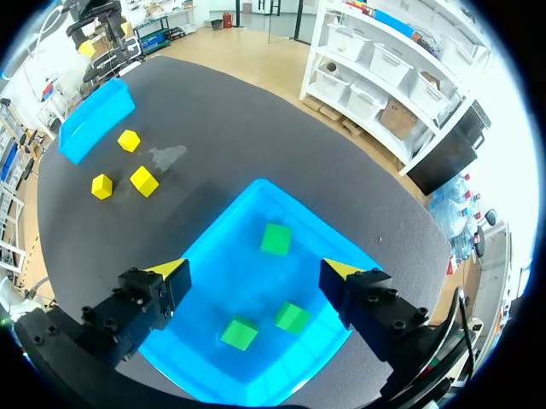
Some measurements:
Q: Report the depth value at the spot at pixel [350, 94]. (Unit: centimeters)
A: Roughly 114.8 cm from the viewpoint.
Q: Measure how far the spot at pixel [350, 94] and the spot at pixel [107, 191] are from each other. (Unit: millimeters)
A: I'd say 1579 mm.
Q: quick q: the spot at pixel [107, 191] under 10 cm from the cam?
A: No.
